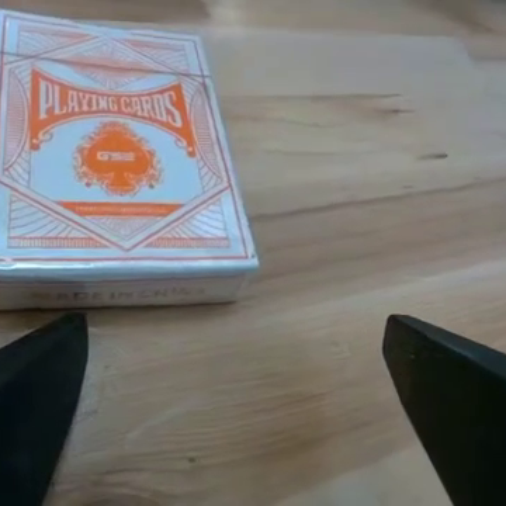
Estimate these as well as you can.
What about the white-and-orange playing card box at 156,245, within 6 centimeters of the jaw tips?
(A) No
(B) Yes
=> B
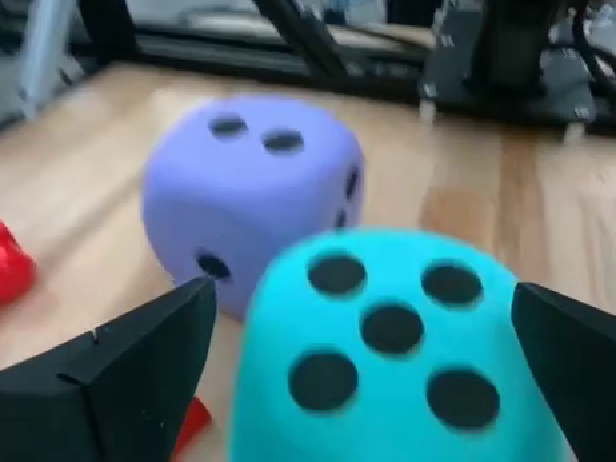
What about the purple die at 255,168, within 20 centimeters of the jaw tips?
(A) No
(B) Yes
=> B
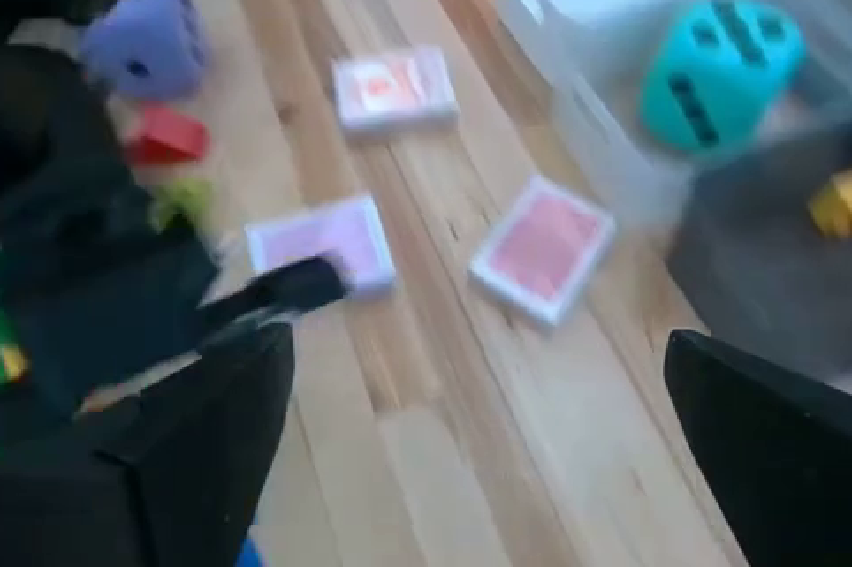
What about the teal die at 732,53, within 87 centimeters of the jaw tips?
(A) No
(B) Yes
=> B
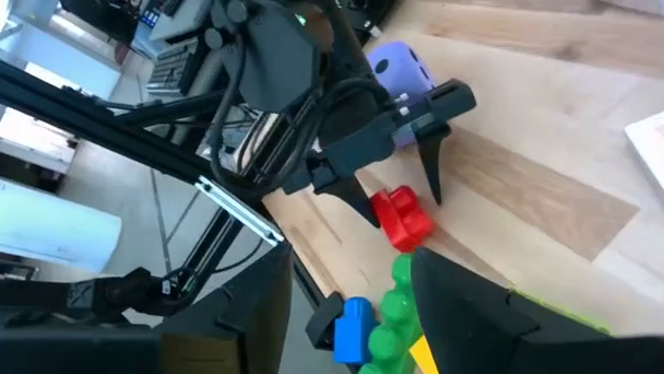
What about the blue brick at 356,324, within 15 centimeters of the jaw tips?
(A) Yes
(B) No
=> B
